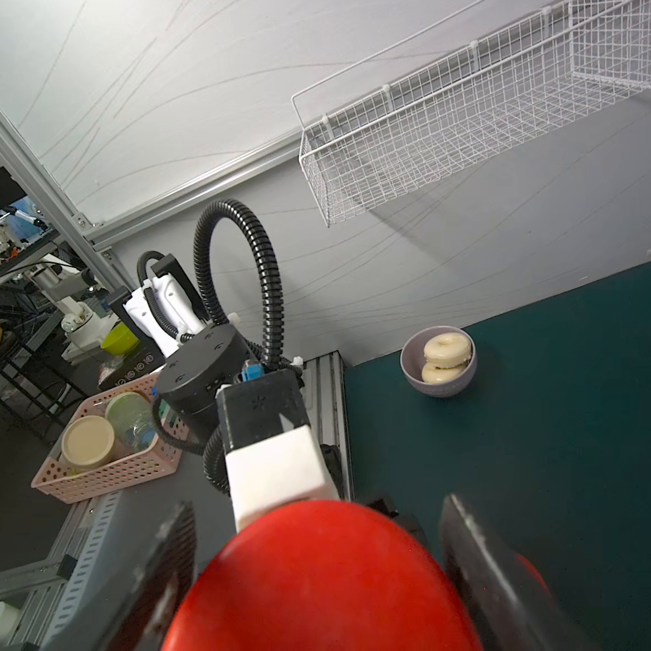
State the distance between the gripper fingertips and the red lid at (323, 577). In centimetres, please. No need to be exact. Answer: 1
